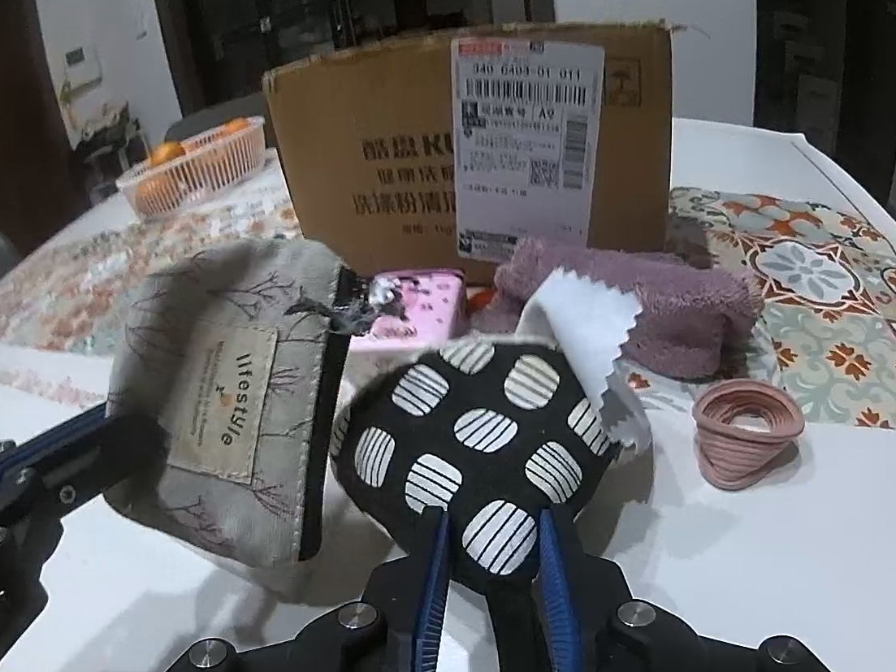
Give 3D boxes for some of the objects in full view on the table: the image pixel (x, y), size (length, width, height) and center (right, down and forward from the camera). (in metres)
pink coiled hair tie: [730, 457], [0.052, 0.040, 0.022], [0.115, 0.035, 0.171] m

